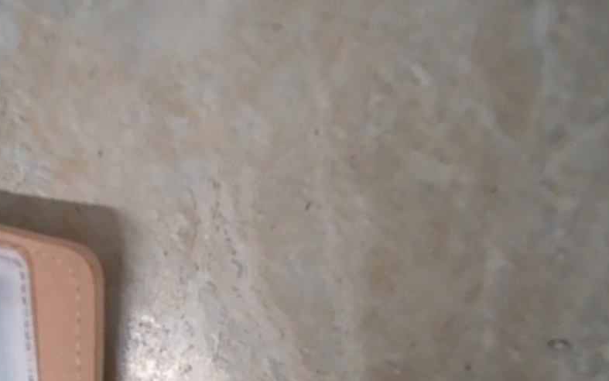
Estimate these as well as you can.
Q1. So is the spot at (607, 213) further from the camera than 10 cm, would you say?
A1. no

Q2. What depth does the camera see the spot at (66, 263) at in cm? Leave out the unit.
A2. 8.6

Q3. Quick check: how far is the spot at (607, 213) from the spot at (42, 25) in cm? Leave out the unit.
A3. 8.8

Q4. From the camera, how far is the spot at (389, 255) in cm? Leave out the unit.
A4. 8.4

